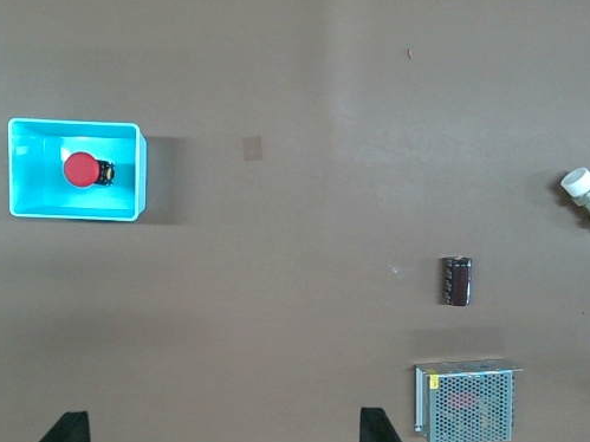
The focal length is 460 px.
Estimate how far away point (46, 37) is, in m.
0.557
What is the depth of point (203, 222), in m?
0.588
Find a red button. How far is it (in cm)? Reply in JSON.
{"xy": [80, 168], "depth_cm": 49.9}
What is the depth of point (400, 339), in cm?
61.3
